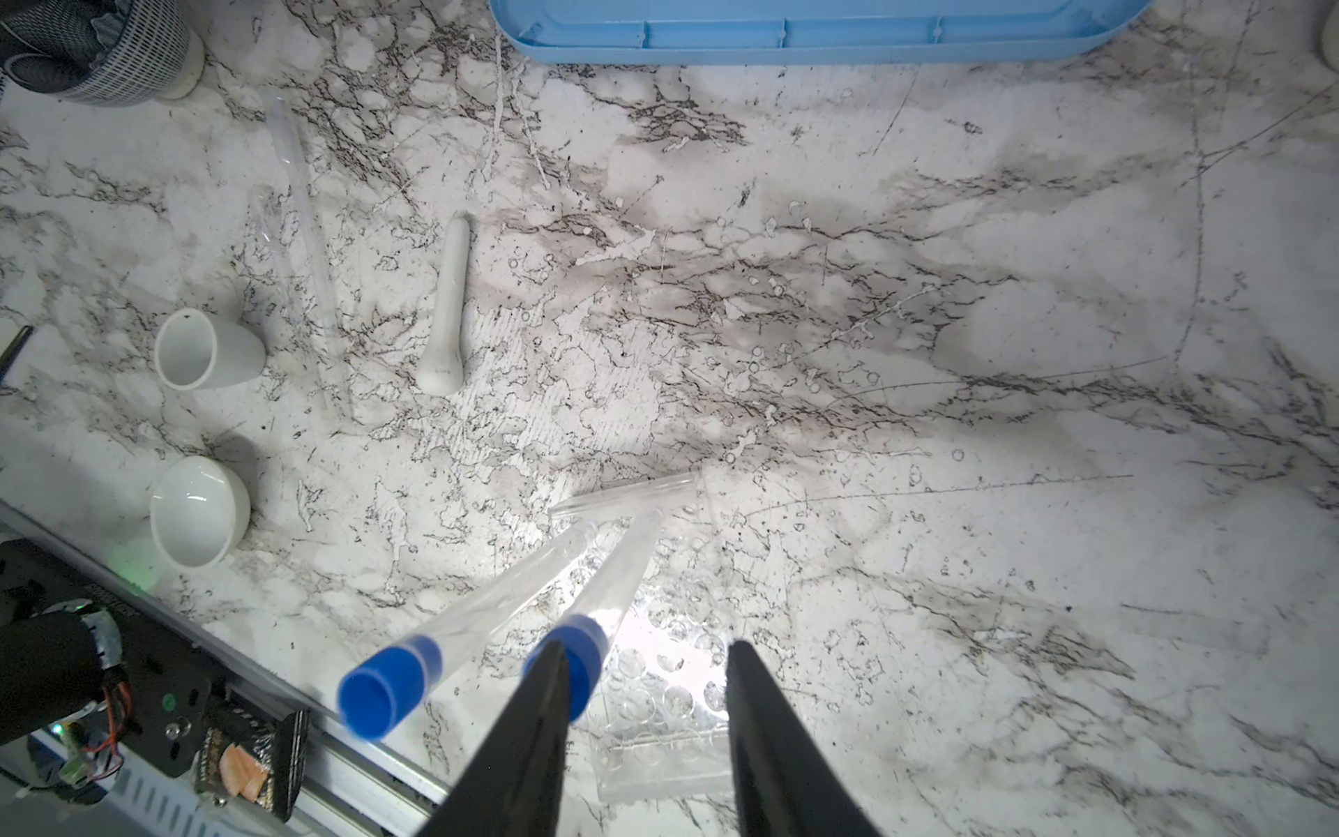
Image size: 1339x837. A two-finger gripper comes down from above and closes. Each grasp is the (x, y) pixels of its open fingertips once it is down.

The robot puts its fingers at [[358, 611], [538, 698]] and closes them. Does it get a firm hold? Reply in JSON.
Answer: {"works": true}

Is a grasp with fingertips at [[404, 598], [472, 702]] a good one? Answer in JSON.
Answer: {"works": true}

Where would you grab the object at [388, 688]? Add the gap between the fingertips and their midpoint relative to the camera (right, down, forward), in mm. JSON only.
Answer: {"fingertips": [[402, 587], [476, 711]], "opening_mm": 38, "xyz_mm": [-59, 64, 131]}

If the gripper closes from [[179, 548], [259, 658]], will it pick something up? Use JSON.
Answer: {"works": false, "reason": "slips"}

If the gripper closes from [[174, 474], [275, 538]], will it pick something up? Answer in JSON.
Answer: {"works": true}

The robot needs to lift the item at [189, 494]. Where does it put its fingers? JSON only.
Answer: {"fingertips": [[216, 437], [231, 580]]}

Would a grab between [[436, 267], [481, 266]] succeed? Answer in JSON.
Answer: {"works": true}

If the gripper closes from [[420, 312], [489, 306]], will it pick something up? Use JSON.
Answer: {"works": true}

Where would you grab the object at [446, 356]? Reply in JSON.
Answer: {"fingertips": [[428, 308], [483, 308]]}

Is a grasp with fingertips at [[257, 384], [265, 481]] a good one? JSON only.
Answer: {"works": false, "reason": "finger_hits_object"}

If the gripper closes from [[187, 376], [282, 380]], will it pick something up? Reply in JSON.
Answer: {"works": true}

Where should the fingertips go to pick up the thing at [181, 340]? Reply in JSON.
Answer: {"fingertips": [[228, 409], [241, 301]]}

